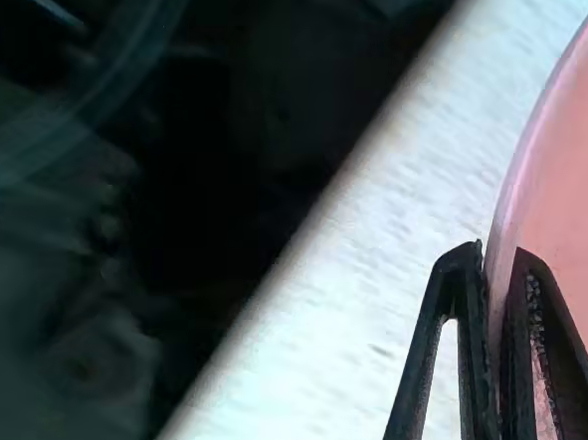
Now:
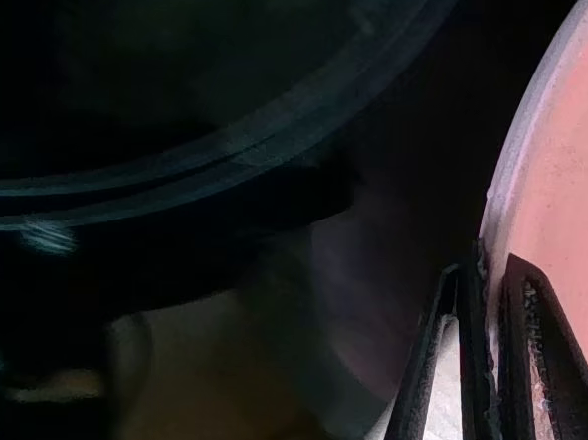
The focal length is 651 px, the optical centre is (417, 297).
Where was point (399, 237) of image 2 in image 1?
[173, 234]
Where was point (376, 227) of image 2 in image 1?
[147, 226]
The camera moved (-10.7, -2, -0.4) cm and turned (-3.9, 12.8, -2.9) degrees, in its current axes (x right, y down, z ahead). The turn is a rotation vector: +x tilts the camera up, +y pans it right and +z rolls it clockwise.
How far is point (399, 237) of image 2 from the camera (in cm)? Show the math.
Match in image 1: (173, 234)
Lens distortion: small
Without the rotation = (173, 234) rotated by (3.9, -12.8, 2.9) degrees = (-10, 160)
Shift in x = -10 - 399 = -409 px
Pixels from centre = -10 - 417 = -427 px
Depth = (focal length · move right - pixels from centre · move ahead) / shift = (651 · (-10.7) - (-427) · (-0.4)) / (-409) = (-6965.7 - 170.8) / (-409) = -7136.5 / (-409) = 17.4 cm
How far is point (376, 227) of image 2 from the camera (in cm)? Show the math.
Match in image 1: (147, 226)
Lens distortion: small
Without the rotation = (147, 226) rotated by (3.9, -12.8, 2.9) degrees = (-43, 148)
Shift in x = -43 - 376 = -419 px
Pixels from centre = -43 - 417 = -460 px
Depth = (focal length · move right - pixels from centre · move ahead) / shift = (651 · (-10.7) - (-460) · (-0.4)) / (-419) = (-6965.7 - 184) / (-419) = -7149.7 / (-419) = 17.1 cm
